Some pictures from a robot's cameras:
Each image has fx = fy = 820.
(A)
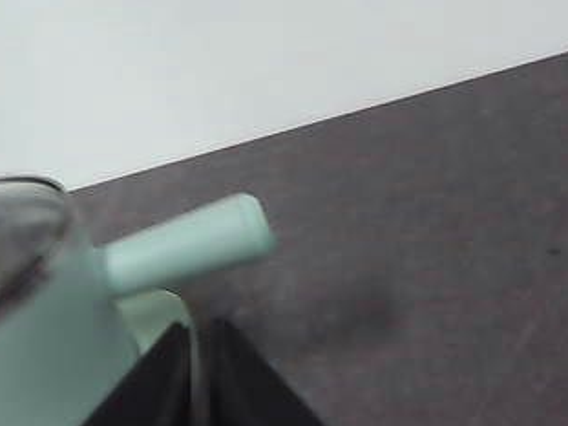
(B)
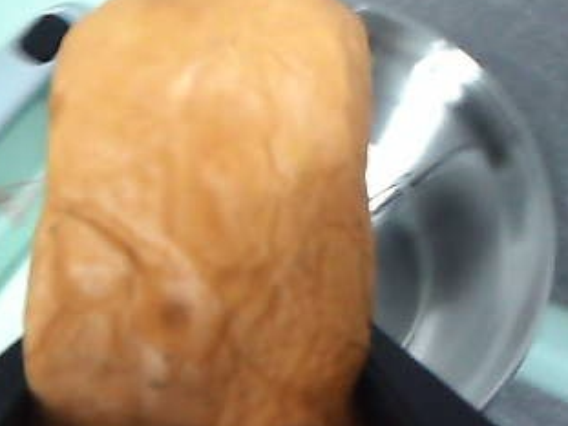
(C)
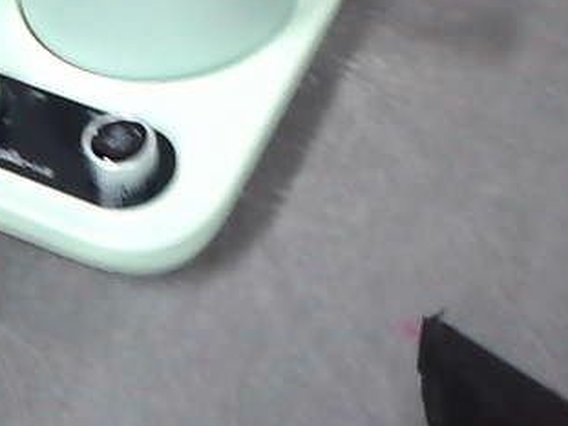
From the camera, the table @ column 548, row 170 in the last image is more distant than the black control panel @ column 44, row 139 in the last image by 8.6 cm.
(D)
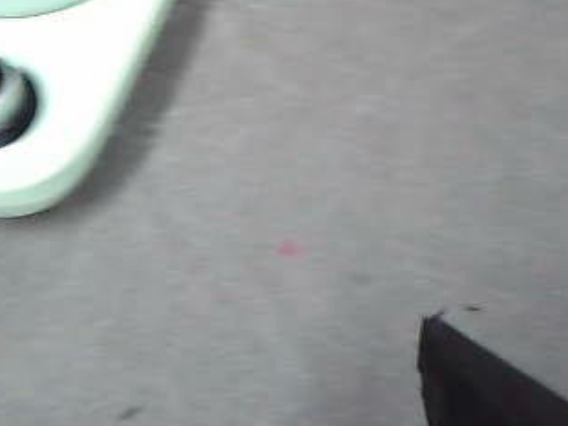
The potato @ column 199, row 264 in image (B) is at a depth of 9.6 cm.
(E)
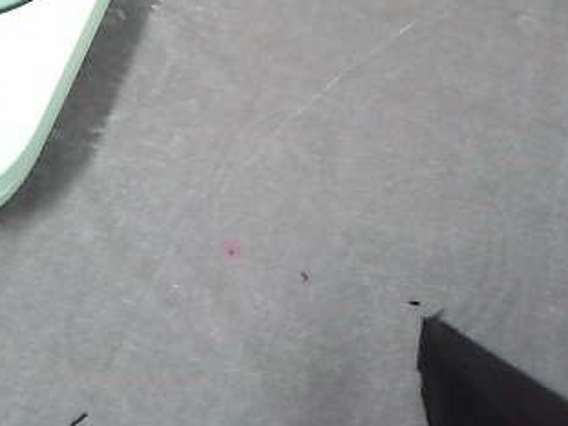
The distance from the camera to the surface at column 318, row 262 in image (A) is 55.3 cm.
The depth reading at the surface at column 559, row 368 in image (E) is 39.9 cm.
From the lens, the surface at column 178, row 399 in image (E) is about 35.8 cm away.
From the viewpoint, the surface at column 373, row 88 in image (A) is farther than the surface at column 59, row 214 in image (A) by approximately 37.7 cm.
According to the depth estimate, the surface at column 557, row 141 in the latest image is 47.3 cm from the camera.
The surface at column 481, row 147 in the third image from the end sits 47.0 cm from the camera.
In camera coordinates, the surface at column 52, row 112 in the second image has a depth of 11.0 cm.
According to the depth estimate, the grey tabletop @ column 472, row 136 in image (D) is 45.4 cm from the camera.
